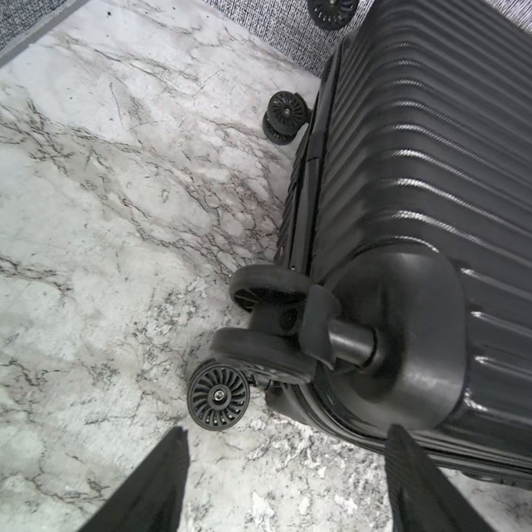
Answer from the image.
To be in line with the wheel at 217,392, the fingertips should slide 5 cm to the left.
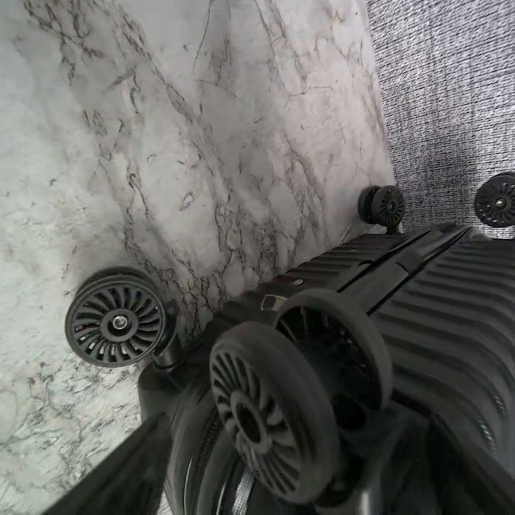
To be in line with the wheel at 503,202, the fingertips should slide 23 cm to the right.
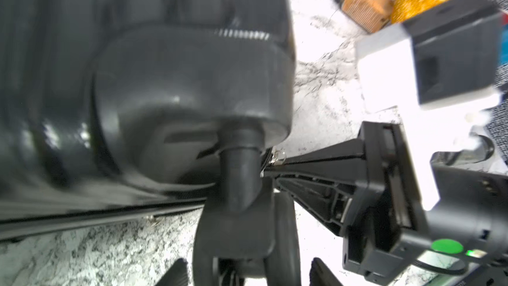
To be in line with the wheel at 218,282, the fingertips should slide 1 cm to the left.
